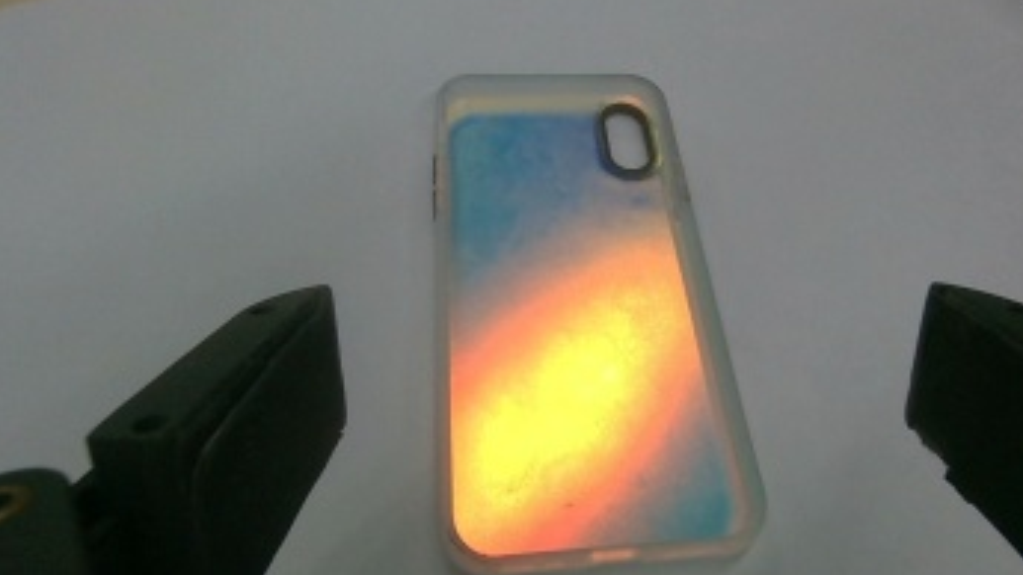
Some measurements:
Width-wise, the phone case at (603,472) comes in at seventy-six millimetres.
